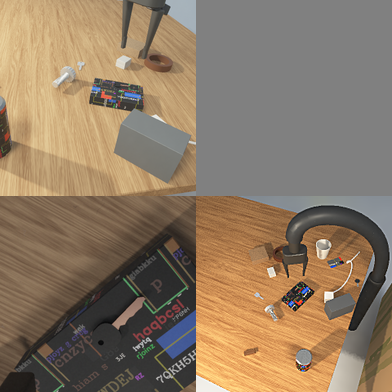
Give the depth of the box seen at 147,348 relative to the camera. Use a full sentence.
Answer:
The distance between the lens and the box seen at 147,348 is 0.218 m.
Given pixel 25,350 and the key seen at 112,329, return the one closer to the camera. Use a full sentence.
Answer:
Between pixel 25,350 and the key seen at 112,329, the one closer to the camera is the key seen at 112,329.
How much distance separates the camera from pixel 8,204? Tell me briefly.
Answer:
Pixel 8,204 sits 0.229 m from the camera.
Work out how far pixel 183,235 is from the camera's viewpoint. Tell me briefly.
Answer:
Pixel 183,235 has a depth from the camera of 0.225 m.
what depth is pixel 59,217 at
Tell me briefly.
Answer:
Pixel 59,217 sits 0.228 m from the camera.
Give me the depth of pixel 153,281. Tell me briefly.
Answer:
From the lens, pixel 153,281 is about 0.205 m away.
